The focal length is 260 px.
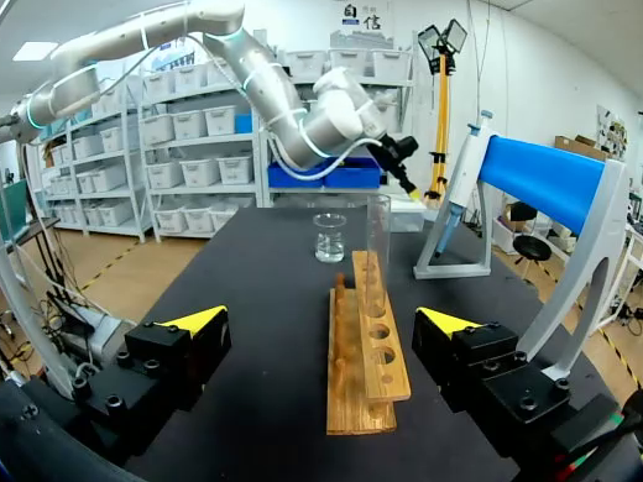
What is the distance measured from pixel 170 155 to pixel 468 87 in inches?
125.12

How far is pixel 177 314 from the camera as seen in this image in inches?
14.41

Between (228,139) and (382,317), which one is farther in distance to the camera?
(228,139)

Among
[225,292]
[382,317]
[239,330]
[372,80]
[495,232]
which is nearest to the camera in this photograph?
[382,317]

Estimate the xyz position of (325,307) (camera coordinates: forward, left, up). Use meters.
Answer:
(0.400, -0.007, -0.104)

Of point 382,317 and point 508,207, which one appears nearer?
point 382,317

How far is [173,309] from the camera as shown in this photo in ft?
1.23

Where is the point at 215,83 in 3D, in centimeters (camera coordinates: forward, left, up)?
(169.8, 86.2, 125.2)

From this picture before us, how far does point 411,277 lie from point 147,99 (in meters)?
2.51

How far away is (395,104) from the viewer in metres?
1.61

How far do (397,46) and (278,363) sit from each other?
101.77 inches

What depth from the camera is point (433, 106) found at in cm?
204.5

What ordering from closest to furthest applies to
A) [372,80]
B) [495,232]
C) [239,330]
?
[239,330]
[372,80]
[495,232]

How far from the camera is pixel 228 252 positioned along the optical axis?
1.833ft

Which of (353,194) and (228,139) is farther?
(353,194)

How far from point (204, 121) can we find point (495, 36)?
305.5 cm

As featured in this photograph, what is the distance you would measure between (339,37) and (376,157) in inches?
80.40

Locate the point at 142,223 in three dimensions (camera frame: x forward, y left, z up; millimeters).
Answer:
(2287, 1886, 150)

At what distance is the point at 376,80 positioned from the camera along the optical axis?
1.58m

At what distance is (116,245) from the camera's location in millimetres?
2152

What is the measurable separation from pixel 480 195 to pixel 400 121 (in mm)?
1915

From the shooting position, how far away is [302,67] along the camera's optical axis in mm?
1633

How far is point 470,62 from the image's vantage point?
1815 mm
